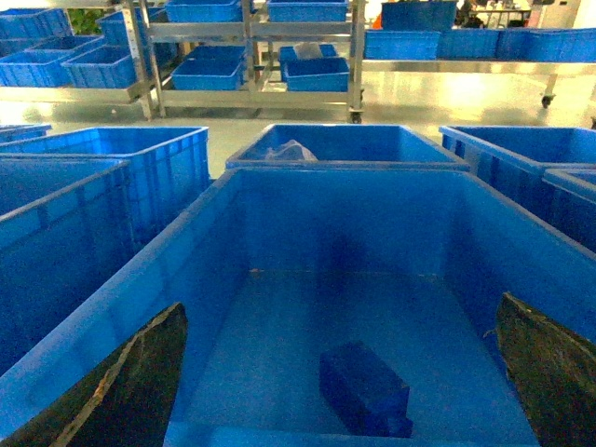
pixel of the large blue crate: (234, 223)
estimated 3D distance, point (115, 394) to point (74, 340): 5.2 inches
